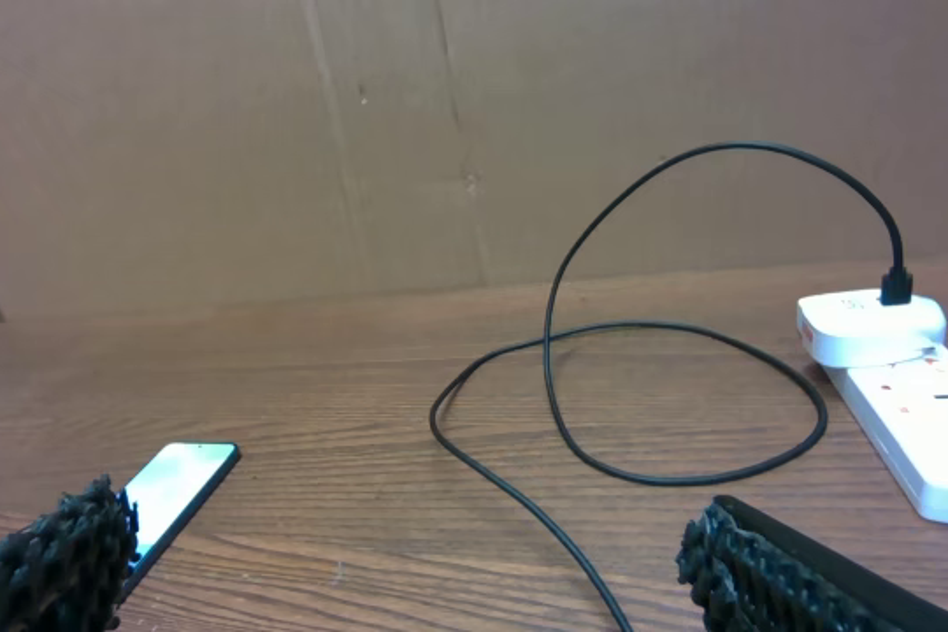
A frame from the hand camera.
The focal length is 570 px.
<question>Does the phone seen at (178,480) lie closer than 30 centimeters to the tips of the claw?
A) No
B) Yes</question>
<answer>A)</answer>
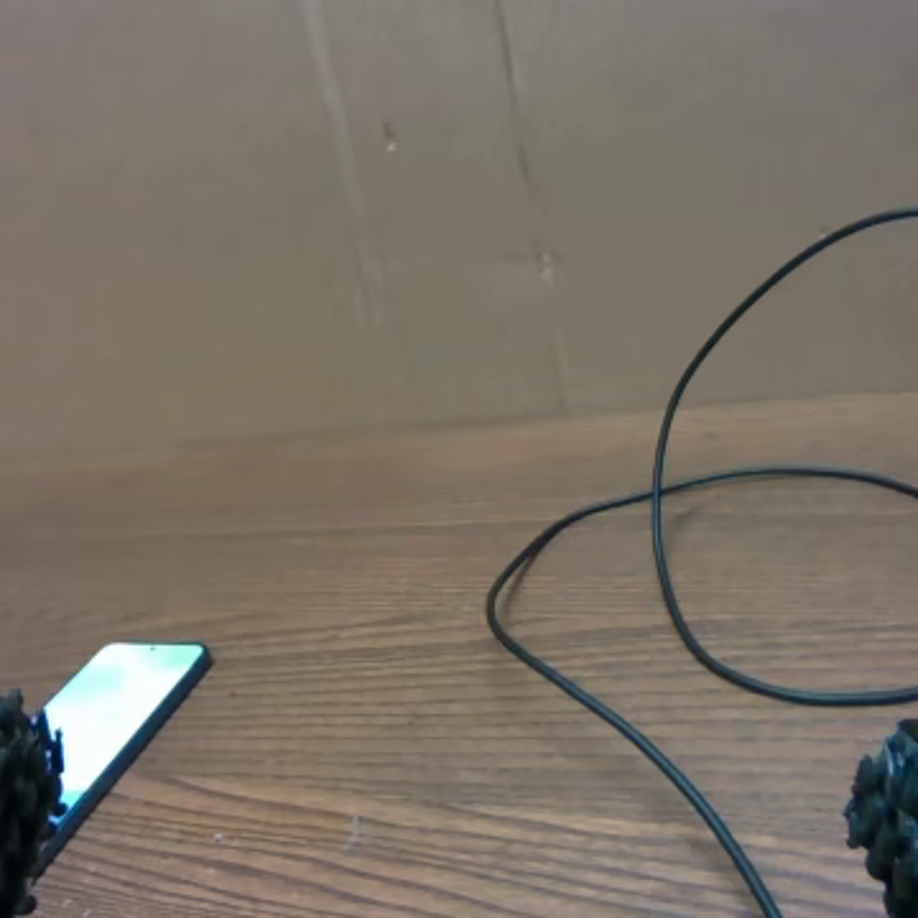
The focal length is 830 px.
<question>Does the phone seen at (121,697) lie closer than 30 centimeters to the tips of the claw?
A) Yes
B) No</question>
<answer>B)</answer>
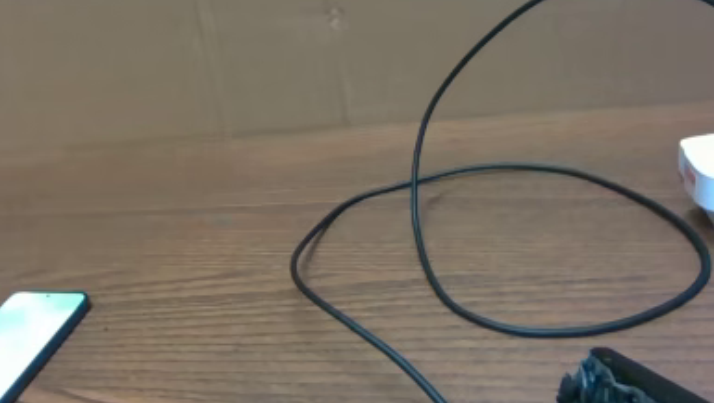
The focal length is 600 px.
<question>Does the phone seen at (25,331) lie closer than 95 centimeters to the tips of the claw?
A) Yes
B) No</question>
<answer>A)</answer>
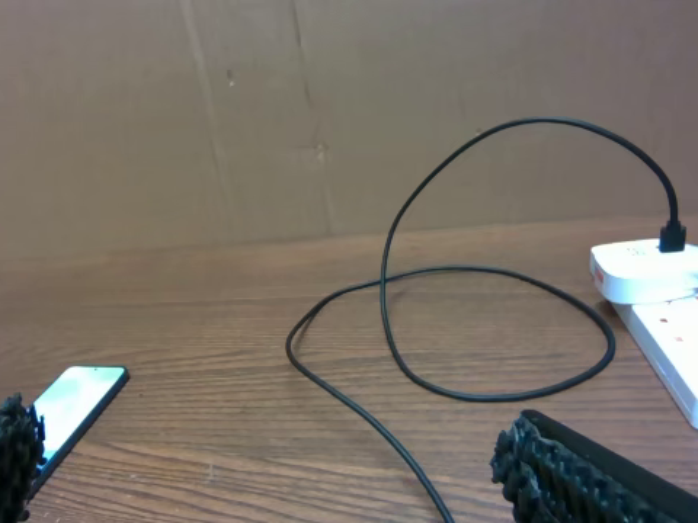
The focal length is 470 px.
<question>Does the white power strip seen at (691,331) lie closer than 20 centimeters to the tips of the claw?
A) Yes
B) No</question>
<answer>B)</answer>
